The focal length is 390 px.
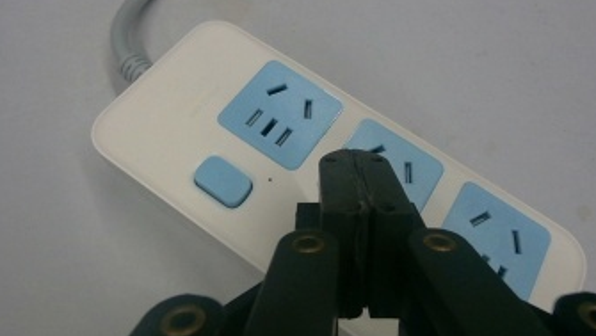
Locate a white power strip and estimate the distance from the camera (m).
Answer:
[207,137], 0.133 m

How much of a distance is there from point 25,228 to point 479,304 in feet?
0.511

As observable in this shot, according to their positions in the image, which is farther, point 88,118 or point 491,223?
point 88,118

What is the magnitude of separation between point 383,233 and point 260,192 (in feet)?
0.198

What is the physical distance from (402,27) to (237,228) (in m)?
0.137

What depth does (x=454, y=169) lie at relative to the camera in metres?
0.133

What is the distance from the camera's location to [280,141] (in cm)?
13.4

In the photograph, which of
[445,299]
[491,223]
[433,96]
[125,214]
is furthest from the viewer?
[433,96]

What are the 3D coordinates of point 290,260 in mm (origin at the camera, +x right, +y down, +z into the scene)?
(-1, 16, 66)

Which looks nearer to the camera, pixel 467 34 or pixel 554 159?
pixel 554 159

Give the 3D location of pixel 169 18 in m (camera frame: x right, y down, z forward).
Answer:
(-0.061, -0.072, 0.187)

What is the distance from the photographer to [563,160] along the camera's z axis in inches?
6.70

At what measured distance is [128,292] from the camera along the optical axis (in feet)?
0.460

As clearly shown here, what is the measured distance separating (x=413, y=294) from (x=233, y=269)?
9.0 cm

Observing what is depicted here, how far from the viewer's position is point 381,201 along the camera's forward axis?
0.077m

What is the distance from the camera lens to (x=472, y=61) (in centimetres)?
18.9

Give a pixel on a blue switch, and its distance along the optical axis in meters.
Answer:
(223, 180), 0.126 meters

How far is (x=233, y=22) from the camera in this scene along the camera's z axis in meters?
0.189

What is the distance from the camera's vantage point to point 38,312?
0.136 metres
